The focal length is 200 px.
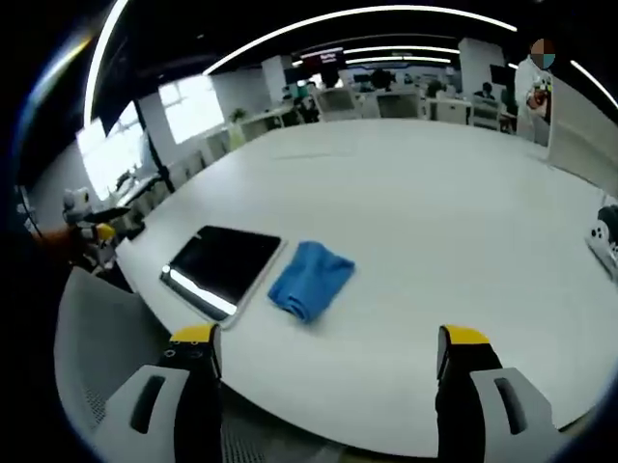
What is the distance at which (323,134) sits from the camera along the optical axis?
807mm

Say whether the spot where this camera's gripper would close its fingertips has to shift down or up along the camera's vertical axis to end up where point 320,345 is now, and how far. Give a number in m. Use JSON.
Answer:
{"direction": "down", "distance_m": 0.053}

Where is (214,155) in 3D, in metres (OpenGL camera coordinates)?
(-2.277, 1.759, -3.826)

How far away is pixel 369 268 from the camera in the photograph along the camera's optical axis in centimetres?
24.0

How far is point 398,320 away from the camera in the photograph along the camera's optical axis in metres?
0.18

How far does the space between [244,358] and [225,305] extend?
7.8cm

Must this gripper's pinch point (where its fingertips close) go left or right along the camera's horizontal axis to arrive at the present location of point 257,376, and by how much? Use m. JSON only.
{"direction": "left", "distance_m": 0.072}

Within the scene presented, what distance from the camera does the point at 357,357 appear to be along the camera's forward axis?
0.16 m

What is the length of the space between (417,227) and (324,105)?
2230mm

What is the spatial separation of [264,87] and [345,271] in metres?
6.12

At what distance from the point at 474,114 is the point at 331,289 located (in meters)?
3.23

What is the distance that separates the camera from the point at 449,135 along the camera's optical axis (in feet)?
1.97

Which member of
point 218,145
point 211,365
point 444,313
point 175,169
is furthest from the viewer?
point 218,145

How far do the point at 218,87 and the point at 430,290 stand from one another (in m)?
5.36

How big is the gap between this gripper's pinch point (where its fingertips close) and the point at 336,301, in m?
0.09

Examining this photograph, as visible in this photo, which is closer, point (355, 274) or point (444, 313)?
point (444, 313)

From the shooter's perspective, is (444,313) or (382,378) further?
(444,313)

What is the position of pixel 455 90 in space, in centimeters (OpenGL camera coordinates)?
(233.3, 248.7, -220.7)

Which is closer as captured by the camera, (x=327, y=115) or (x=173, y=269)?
(x=173, y=269)

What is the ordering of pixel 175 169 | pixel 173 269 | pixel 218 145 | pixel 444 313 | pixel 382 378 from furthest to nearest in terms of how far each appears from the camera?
pixel 218 145
pixel 175 169
pixel 173 269
pixel 444 313
pixel 382 378

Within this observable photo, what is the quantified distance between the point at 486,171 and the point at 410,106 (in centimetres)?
163.8

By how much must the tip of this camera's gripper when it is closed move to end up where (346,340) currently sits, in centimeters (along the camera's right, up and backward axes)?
(1.6, -4.7, -5.1)

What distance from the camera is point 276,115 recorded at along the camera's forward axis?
3.48 m

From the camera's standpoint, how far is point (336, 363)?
162mm

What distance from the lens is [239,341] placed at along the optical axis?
194 mm

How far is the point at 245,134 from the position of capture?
374.2 cm

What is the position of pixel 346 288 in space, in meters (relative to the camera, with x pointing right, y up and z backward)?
(0.031, -0.061, -0.225)
